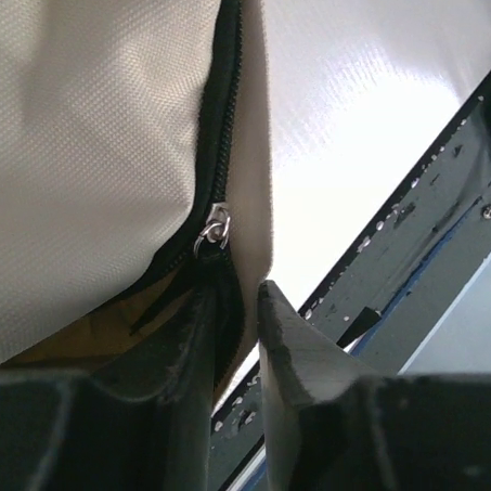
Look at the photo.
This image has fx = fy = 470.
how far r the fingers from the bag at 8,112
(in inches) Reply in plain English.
The distance from the fingertips to the bag is 3.2in.

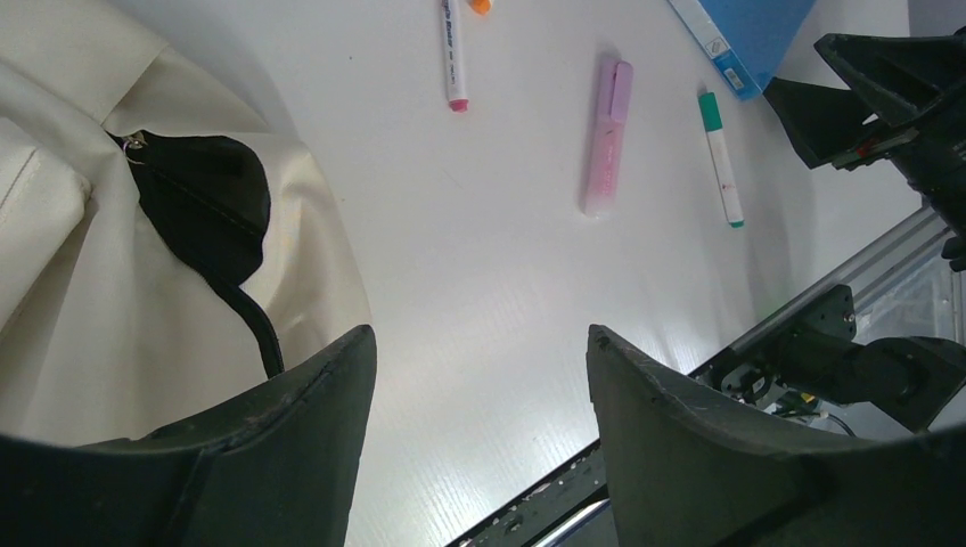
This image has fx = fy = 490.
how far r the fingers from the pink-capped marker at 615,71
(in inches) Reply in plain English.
The distance from the fingertips to the pink-capped marker at 615,71 is 11.2in.

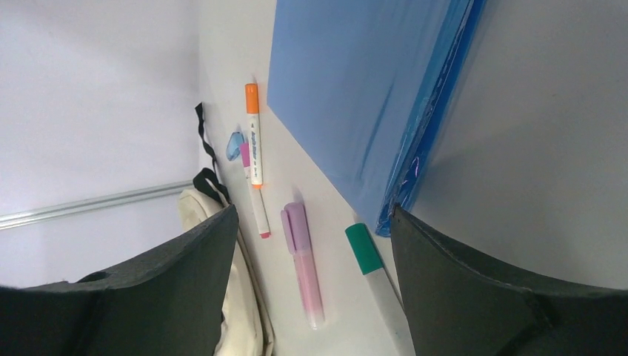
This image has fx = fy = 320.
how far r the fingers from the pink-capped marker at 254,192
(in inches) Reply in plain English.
The distance from the fingertips to the pink-capped marker at 254,192 is 10.4in.

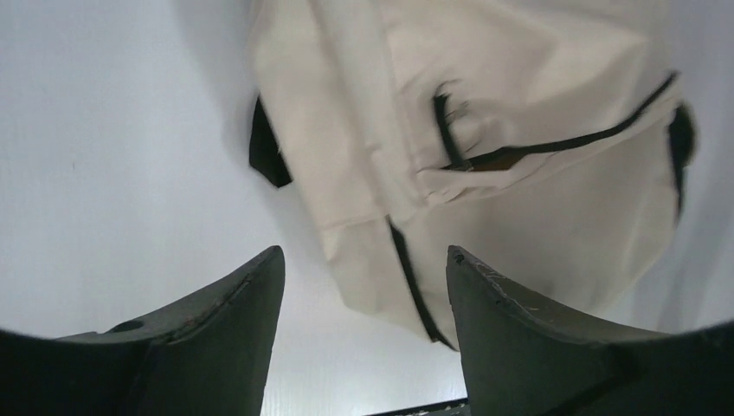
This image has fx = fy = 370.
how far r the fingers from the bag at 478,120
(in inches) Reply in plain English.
The distance from the fingertips to the bag is 5.8in.

